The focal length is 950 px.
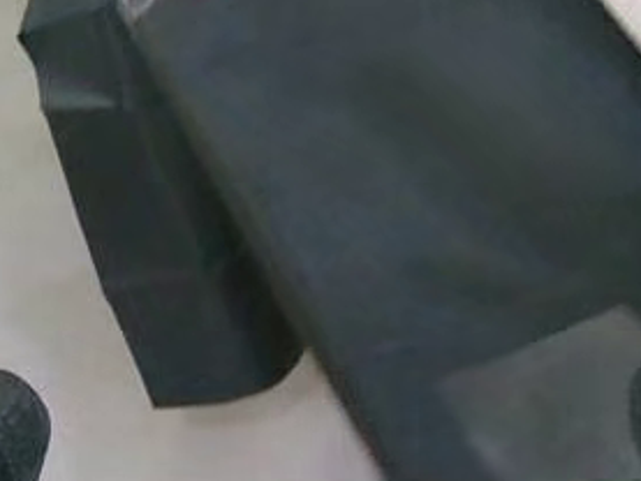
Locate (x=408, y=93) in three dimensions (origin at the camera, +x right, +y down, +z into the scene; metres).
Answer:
(0.033, -0.054, 0.360)

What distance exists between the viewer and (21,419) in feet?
0.31

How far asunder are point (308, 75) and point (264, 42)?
0.04 m

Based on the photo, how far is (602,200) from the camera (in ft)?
0.95

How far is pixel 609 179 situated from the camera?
0.976ft

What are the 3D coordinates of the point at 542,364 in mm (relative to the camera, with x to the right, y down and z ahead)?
(57, 32, 241)

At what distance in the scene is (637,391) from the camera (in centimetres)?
10.4

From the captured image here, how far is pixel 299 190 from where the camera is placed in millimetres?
321

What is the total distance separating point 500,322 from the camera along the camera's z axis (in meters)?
0.26

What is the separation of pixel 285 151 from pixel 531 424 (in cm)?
15.1

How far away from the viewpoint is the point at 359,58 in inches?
15.20

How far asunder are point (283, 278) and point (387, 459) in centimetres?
8.1

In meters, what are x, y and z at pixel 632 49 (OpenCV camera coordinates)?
(0.116, -0.070, 0.359)

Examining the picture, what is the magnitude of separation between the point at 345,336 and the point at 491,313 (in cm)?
4.0

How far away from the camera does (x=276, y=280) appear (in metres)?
0.29

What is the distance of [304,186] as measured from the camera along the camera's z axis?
0.32 meters

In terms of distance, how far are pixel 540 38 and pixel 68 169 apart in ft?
1.55

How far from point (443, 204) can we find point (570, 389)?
86 mm
